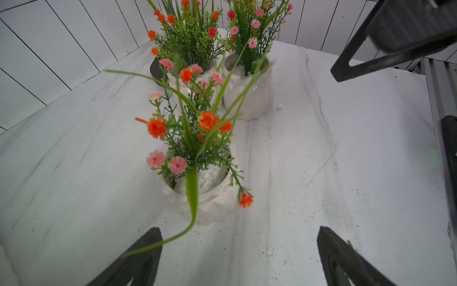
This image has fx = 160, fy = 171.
Do we move right or left to line up with the white pot located at (259, 95)? Answer in JSON.
=> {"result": "right"}
To grab the orange-flowered potted gypsophila located at (189, 37), do I steer left or right? Answer in JSON.
=> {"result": "left"}
please estimate depth for the orange-flowered potted gypsophila located at (189, 37)
(Unit: mm) Answer in JSON.
=> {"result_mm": 210}
Along the tool's pointing axis, how far past the tip is the white pot located at (259, 95) in mm? Answer in JSON.
=> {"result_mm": 205}
